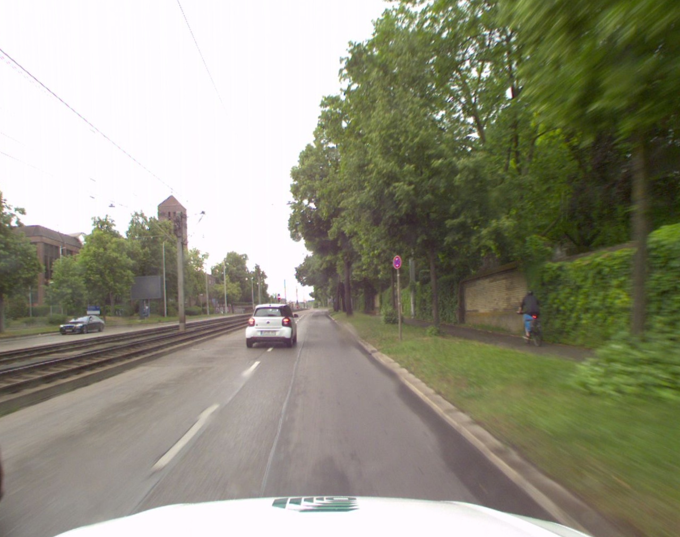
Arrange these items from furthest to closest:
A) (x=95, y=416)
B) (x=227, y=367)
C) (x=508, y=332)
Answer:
(x=508, y=332) > (x=227, y=367) > (x=95, y=416)

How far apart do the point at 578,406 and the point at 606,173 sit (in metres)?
13.5

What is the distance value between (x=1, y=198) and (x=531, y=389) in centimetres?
3921

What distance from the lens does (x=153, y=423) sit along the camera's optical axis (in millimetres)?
6685

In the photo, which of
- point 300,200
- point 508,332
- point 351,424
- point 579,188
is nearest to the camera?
point 351,424

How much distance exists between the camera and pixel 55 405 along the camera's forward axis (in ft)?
26.0

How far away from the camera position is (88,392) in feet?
29.7

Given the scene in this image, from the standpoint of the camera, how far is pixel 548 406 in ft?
19.3

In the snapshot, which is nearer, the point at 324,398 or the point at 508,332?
the point at 324,398

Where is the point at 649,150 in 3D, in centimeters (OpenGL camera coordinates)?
(412, 153, -733)

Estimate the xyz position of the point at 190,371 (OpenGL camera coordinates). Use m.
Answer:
(-3.62, -2.45, -12.01)

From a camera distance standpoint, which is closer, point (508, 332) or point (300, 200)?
point (508, 332)

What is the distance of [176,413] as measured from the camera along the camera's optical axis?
7.18m

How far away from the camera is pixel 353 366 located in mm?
12150

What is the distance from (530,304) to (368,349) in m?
4.92

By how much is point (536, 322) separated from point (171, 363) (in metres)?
10.1

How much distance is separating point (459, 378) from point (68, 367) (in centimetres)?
1074

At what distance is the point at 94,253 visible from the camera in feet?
168

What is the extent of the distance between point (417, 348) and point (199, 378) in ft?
18.9

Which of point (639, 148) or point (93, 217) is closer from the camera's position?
point (639, 148)

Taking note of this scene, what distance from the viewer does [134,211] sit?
2804 inches

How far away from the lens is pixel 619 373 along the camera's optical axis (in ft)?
21.6

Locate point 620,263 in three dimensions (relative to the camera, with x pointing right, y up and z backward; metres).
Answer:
(6.63, 0.08, -12.80)
